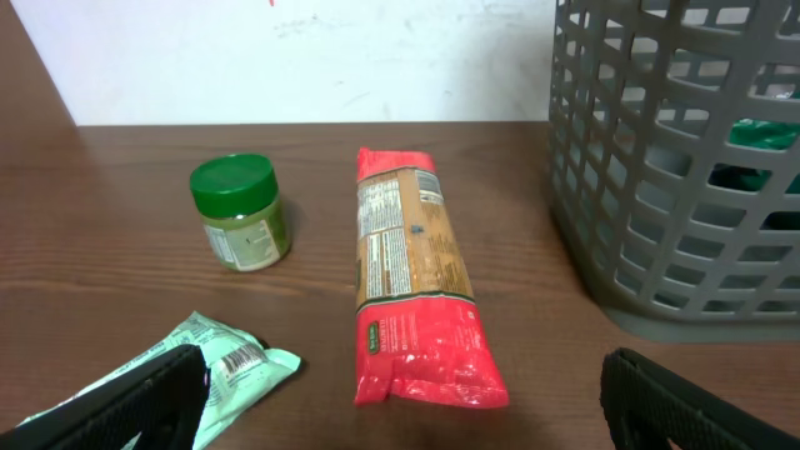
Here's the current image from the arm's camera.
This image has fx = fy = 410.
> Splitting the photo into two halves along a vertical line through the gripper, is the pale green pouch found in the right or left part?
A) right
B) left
B)
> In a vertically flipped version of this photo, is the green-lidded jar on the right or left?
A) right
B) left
B)
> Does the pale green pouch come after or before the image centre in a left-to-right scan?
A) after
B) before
B)
